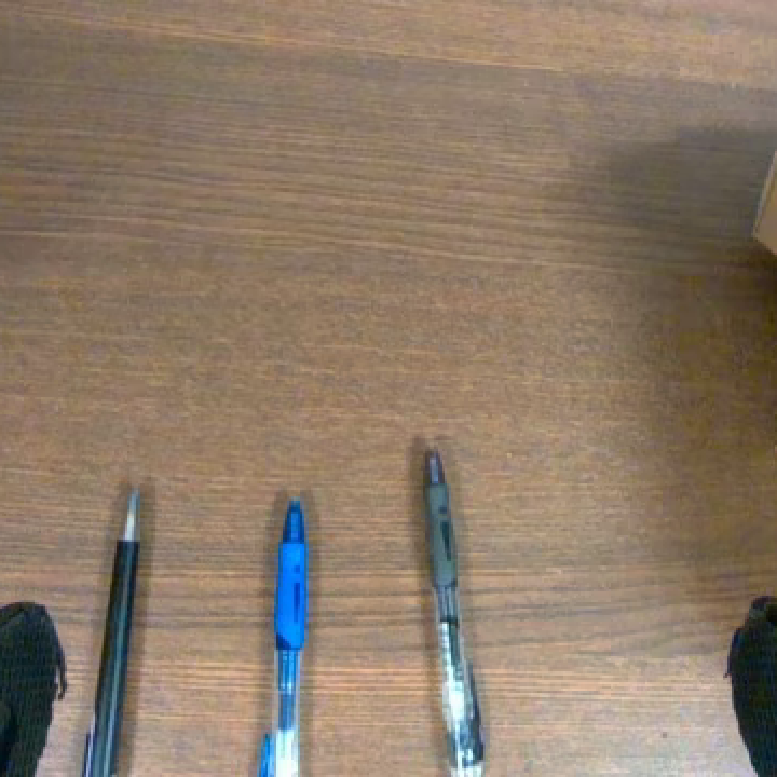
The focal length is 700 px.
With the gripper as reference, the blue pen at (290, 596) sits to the left.
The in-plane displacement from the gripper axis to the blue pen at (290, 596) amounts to 4 cm left and 12 cm down.
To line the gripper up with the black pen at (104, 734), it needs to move 11 cm left.
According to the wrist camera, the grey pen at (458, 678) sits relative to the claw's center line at 15 cm down.
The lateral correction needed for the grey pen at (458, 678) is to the right.
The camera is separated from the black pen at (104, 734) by 26 cm.
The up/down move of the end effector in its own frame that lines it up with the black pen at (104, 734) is 16 cm down.
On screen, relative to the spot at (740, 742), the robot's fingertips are higher.
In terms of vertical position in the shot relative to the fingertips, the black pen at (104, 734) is further down.
